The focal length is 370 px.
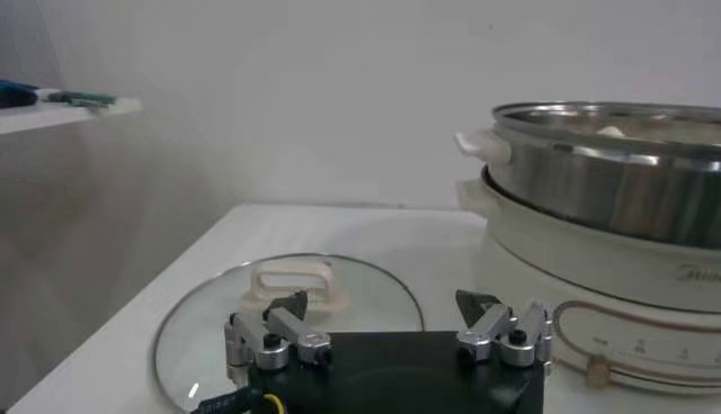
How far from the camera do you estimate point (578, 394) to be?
1.050 feet

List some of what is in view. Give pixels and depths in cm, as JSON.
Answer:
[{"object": "cover", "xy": [377, 297], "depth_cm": 45.0}]

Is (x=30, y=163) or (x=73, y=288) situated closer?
(x=30, y=163)

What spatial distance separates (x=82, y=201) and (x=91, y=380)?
624mm

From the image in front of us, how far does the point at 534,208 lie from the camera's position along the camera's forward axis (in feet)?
1.07

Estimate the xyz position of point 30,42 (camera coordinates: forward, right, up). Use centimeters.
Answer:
(68.4, -61.1, 31.7)

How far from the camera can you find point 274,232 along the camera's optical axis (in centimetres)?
63.3

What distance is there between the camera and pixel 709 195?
24.8 centimetres

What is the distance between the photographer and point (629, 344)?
0.30 m

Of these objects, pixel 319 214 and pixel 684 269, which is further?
pixel 319 214

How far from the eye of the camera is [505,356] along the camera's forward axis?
0.15 m

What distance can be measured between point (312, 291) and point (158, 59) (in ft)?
1.82

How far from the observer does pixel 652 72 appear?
601 millimetres

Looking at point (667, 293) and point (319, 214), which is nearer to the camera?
point (667, 293)

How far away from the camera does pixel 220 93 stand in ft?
2.26

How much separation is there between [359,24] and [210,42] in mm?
268

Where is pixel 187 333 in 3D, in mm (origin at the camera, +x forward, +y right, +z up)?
(391, -183, -127)

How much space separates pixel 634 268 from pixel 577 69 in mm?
457
